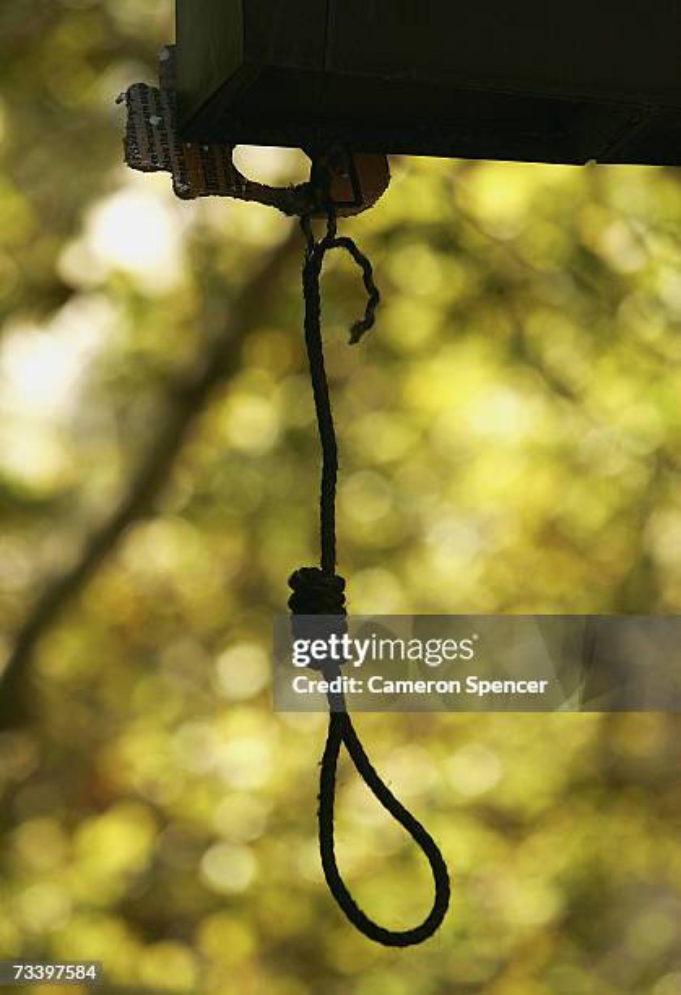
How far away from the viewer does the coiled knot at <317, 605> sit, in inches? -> 52.5 inches.
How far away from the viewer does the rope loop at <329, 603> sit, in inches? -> 52.5 inches.
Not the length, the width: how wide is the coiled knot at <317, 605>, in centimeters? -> 3.6 centimeters.
